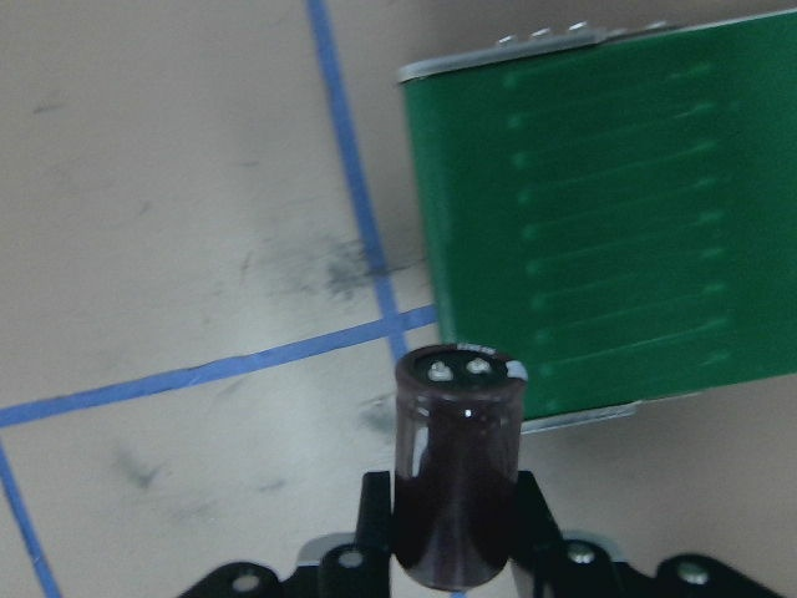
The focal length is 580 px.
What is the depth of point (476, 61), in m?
0.229
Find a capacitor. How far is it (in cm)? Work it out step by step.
Position in the image: (461, 391)
Opposite edges: (396, 466), (515, 468)
Size in pixels = √((515 - 396)² + (468 - 466)²) = 119 px
True size ≈ 2.9 cm
Depth = focal length × true size / size in pixels = 580 × 2.9 / 119 = 14.1 cm
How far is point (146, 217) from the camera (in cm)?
30.9
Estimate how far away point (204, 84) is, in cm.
29.7
